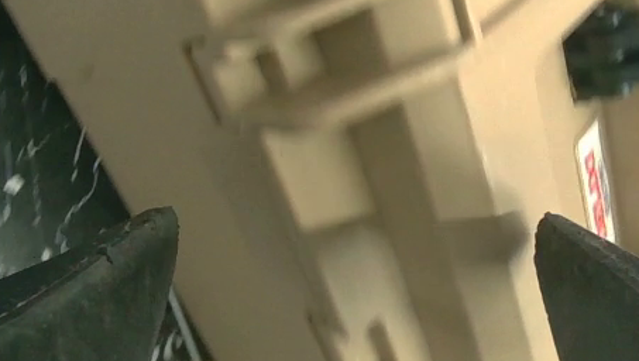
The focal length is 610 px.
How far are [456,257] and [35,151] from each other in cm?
20.9

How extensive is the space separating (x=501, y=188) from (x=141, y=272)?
3.30 inches

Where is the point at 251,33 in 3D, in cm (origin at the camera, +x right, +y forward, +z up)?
(-1.3, 11.9, 2.9)

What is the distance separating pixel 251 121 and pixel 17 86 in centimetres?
18.6

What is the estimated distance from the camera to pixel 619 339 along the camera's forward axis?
9.9cm

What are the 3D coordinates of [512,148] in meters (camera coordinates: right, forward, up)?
(0.048, 0.148, 0.008)

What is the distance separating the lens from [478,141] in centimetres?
13.7

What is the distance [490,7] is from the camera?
14.0cm

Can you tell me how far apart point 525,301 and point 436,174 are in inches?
1.88

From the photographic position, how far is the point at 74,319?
10.0 centimetres

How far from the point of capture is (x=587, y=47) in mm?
195

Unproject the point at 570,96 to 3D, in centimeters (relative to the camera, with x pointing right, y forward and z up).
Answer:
(8.9, 20.8, 3.0)

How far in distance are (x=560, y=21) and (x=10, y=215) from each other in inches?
9.39

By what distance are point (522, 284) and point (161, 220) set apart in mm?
92

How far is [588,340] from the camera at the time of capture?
0.368 ft

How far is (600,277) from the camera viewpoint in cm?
10.6

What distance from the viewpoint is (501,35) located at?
0.140m

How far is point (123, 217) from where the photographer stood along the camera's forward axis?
31.3 cm
